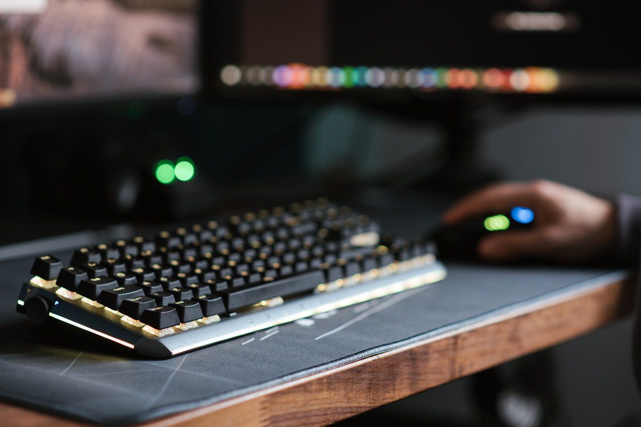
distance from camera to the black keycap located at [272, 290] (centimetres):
95.6
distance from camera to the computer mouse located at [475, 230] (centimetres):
118.0
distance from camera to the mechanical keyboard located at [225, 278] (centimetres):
95.0
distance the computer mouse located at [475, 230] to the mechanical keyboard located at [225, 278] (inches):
13.0
